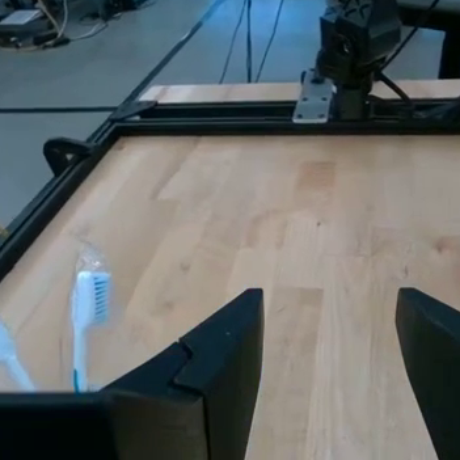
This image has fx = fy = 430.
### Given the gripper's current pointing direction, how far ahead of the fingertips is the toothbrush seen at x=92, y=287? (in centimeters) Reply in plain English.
The gripper's remaining advance to be level with the toothbrush seen at x=92, y=287 is 9.6 centimeters.

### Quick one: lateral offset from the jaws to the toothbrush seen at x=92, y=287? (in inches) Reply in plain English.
The TCP must translate sideways to align with the toothbrush seen at x=92, y=287, by 4.4 inches to the left.

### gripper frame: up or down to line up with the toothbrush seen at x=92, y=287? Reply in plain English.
In the gripper's own frame, pointing straight at the toothbrush seen at x=92, y=287 requires the gripper to move down.

